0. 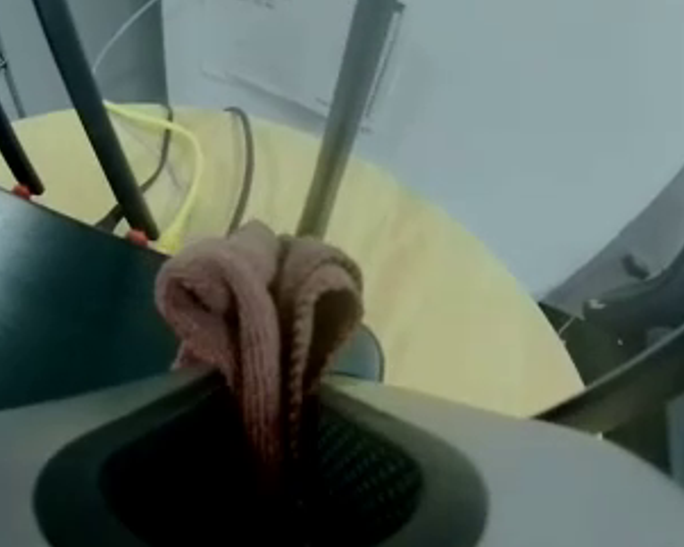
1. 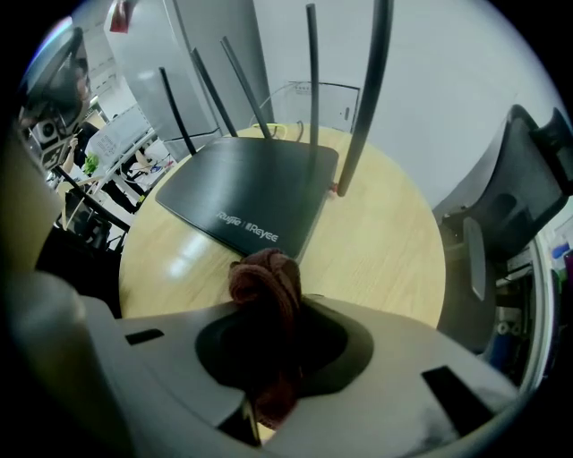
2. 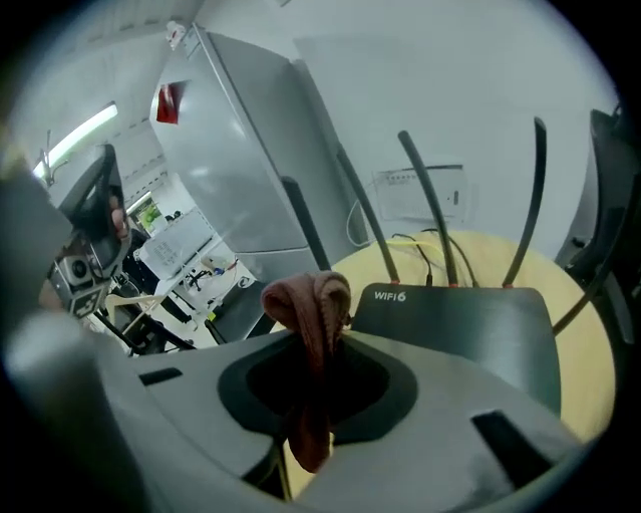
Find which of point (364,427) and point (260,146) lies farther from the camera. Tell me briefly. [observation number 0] Comparing point (260,146) and point (364,427), the more distant object is point (260,146).
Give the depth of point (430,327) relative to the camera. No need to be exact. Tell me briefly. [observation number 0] The depth of point (430,327) is 21 cm.
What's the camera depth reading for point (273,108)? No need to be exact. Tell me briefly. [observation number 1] The distance from the camera to point (273,108) is 55 cm.
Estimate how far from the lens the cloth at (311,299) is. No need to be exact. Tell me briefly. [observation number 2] The z-distance from the camera to the cloth at (311,299) is 9 cm.
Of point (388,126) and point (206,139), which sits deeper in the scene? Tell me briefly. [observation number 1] Seen from the camera, of point (388,126) and point (206,139) the further one is point (206,139).
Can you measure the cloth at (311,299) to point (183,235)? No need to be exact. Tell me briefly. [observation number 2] The vector from the cloth at (311,299) to point (183,235) has a length of 111 cm.
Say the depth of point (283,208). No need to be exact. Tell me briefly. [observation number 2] Measured from the camera, point (283,208) is 43 cm away.
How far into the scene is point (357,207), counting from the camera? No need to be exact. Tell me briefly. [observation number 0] Relative to the camera, point (357,207) sits at a depth of 24 cm.
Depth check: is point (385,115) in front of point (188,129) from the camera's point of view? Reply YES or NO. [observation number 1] YES
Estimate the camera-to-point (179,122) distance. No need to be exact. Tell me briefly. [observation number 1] The range from the camera to point (179,122) is 17 cm.
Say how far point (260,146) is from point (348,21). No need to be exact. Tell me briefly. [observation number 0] The Euclidean distance from point (260,146) to point (348,21) measures 27 cm.
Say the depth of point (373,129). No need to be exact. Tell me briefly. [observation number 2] Along the camera's viewing axis, point (373,129) is 39 cm out.
